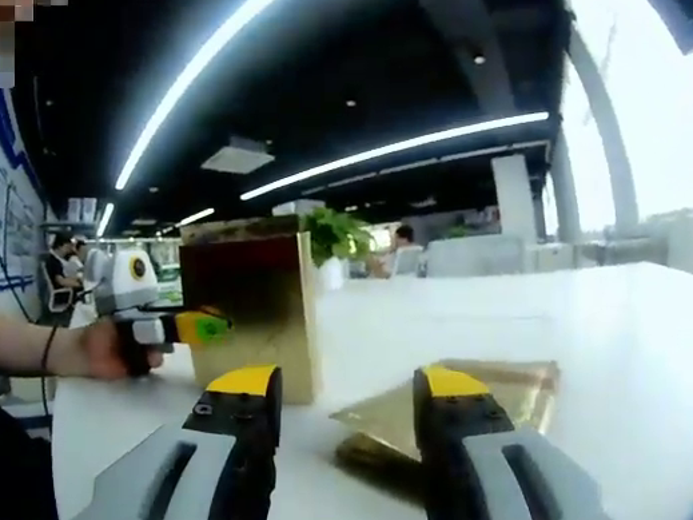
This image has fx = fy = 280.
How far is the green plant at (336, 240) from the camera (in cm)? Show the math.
Actual span ≈ 17.3 cm
Endpoints: (331, 209), (339, 257)
Apparent span = √((339 - 331)² + (257 - 209)²) = 49 px
Depth = focal length × actual span / apparent span = 280 × 17.3 / 49 = 98.9 cm
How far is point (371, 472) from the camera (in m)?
0.13
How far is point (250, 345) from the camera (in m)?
0.23
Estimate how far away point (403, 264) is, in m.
2.92
